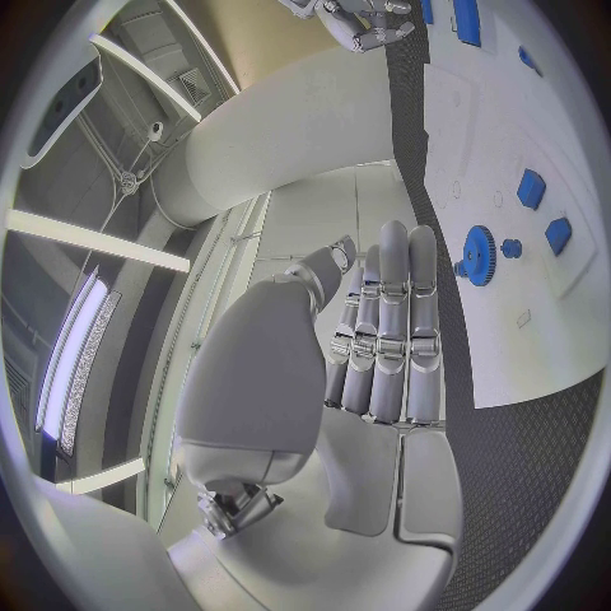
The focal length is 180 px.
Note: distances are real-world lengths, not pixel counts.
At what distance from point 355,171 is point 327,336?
1330 millimetres

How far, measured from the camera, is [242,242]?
187.2cm

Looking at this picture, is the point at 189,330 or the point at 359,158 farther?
the point at 189,330

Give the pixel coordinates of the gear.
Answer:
[479,246]

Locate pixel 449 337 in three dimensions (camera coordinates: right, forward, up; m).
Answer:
(0.278, 0.274, -0.049)

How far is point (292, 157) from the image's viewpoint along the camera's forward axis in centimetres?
104.8

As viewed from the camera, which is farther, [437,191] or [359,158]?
[359,158]

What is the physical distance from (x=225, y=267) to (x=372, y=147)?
1677mm

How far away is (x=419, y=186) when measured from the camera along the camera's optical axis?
34.0 centimetres

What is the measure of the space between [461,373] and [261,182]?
4.865 ft

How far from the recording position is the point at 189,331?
146.7 centimetres

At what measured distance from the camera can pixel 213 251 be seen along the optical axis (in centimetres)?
169.1

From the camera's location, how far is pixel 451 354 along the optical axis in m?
0.268

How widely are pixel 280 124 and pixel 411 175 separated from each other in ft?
3.059

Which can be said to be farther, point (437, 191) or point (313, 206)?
point (313, 206)

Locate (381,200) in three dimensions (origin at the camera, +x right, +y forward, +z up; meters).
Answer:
(0.590, 1.245, 0.697)

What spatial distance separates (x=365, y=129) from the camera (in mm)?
831

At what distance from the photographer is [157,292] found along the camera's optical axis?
1362 mm
